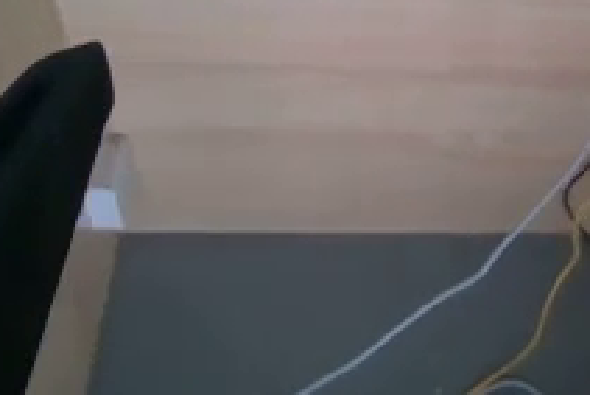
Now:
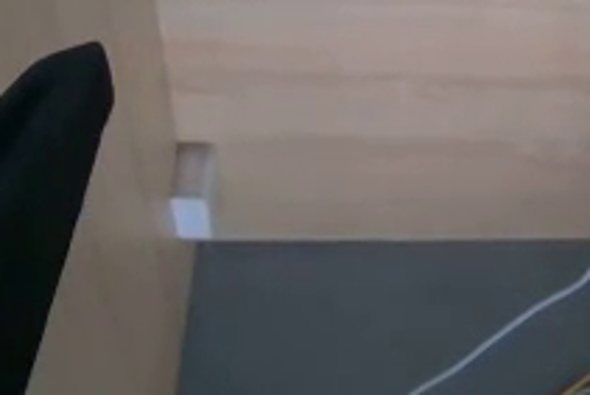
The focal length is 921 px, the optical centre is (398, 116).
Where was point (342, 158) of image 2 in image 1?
[255, 148]
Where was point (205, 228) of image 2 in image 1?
[117, 219]
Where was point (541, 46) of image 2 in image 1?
[443, 36]
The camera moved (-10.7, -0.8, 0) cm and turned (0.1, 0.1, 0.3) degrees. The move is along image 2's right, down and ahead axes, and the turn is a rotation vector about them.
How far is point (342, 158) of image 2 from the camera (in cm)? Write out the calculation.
In image 1: (255, 148)
Lens distortion: small
Without the rotation = (255, 148) rotated by (-0.1, -0.1, -0.3) degrees = (254, 150)
Shift in x = 254 - 342 = -88 px
Pixels from centre = 254 - 398 = -144 px
Depth = (focal length * move right - pixels from centre * move ahead) / shift = (921 * (-10.7) - (-144) * 0) / (-88) = (-9854.7 - 0) / (-88) = -9854.7 / (-88) = 112.0 cm
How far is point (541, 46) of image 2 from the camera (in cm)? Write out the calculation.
In image 1: (443, 36)
Lens distortion: small
Without the rotation = (443, 36) rotated by (-0.1, -0.1, -0.3) degrees = (441, 37)
Shift in x = 441 - 541 = -100 px
Pixels from centre = 441 - 398 = 43 px
Depth = (focal length * move right - pixels from centre * move ahead) / shift = (921 * (-10.7) - 43 * 0) / (-100) = (-9854.7 - 0) / (-100) = -9854.7 / (-100) = 98.5 cm
